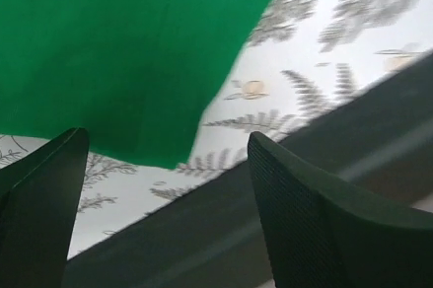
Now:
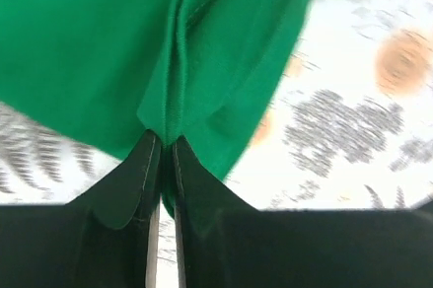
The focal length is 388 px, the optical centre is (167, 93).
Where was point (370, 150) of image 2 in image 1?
[283, 18]
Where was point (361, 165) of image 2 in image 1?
[272, 43]
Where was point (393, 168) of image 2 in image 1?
[327, 39]
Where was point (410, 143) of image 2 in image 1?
out of view
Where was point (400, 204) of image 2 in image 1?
[347, 88]
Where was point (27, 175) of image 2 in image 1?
out of view
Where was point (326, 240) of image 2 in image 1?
on the gripper
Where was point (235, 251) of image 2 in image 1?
on the gripper
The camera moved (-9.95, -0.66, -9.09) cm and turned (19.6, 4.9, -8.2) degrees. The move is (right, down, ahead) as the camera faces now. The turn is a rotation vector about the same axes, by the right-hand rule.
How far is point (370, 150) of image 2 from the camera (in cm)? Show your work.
Match in image 1: (283, 18)
Lens distortion: small
Without the rotation = (283, 18) rotated by (-19.6, -4.9, 8.2) degrees = (247, 167)
Parallax in x = 247 - 370 = -123 px
Pixels from centre = 247 - 167 = 80 px
Depth = (focal length * move right - pixels from centre * move ahead) / parallax = (388 * (-9.95) - 80 * (-9.09)) / (-123) = (-3860.6 - (-727.2)) / (-123) = -3133.4 / (-123) = 25.5 cm
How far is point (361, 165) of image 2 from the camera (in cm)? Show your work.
Match in image 1: (272, 43)
Lens distortion: small
Without the rotation = (272, 43) rotated by (-19.6, -4.9, 8.2) degrees = (235, 190)
Parallax in x = 235 - 361 = -126 px
Pixels from centre = 235 - 167 = 68 px
Depth = (focal length * move right - pixels from centre * move ahead) / parallax = (388 * (-9.95) - 68 * (-9.09)) / (-126) = (-3860.6 - (-618.12)) / (-126) = -3242.48 / (-126) = 25.7 cm
